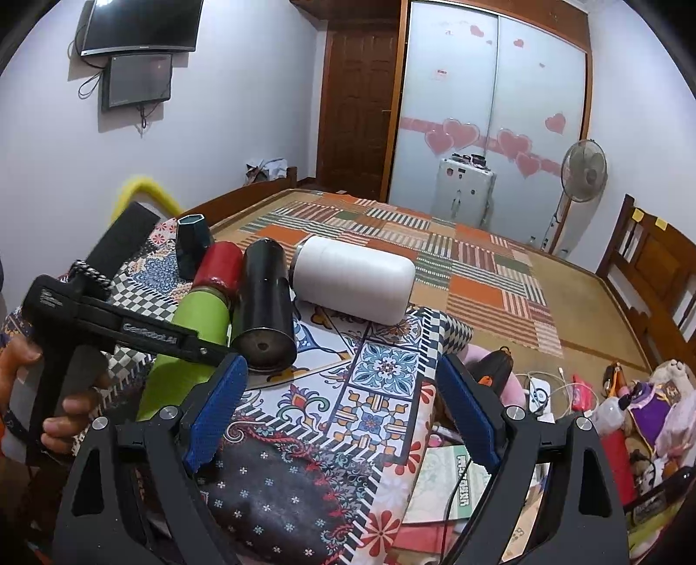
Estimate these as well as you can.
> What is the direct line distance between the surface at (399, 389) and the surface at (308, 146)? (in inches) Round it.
Approx. 118 inches.
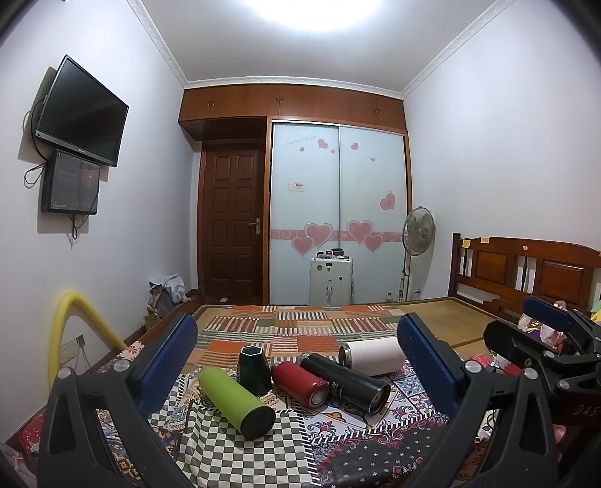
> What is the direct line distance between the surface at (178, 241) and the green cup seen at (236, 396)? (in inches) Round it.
Approx. 100 inches.
